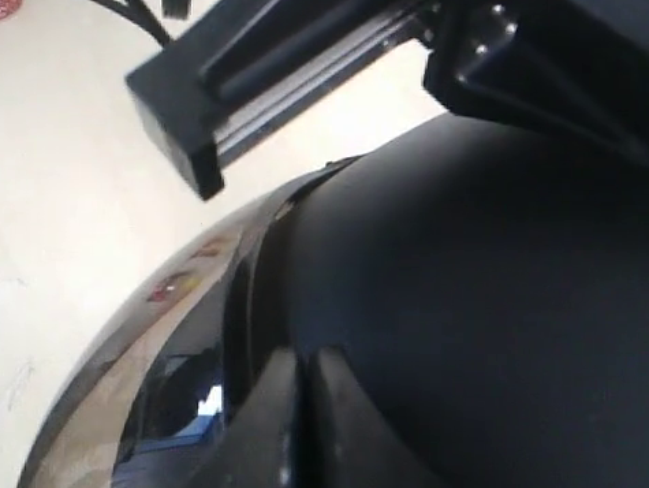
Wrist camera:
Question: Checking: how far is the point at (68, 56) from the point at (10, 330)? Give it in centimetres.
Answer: Roughly 31.0 centimetres.

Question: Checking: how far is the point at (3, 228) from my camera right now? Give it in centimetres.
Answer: Somewhere near 58.7 centimetres.

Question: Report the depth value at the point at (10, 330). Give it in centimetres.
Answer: The camera is 53.7 centimetres from the point at (10, 330).

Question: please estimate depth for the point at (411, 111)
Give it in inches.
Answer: Close to 25.6 inches.

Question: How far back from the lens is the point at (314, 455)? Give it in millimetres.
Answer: 96 millimetres.

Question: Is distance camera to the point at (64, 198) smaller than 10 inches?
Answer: no

